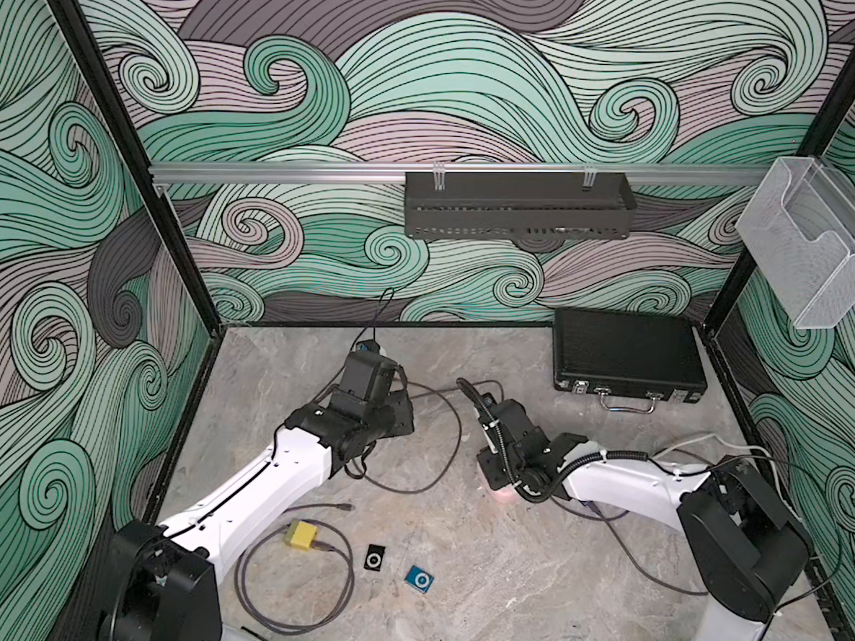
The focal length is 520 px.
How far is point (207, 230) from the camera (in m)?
1.087
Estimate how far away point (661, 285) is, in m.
1.214
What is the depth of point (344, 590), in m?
0.847
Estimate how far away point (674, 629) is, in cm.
81.3
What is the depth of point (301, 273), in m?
1.168
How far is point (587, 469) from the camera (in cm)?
61.7
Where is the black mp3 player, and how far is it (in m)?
(375, 554), 0.875 m
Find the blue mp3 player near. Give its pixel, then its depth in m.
(420, 578), 0.852 m
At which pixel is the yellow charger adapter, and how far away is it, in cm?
(303, 533), 89.1 cm
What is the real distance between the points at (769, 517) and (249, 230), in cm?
101.5
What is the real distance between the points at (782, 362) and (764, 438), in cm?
16.6
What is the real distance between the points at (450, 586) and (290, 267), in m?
0.741
